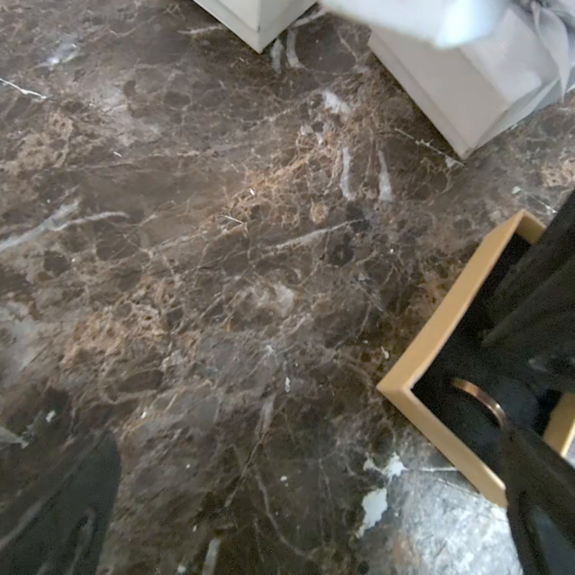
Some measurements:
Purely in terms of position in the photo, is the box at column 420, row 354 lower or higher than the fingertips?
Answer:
Higher.
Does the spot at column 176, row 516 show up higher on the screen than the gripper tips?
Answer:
No.
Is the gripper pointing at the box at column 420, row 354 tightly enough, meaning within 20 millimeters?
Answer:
No.
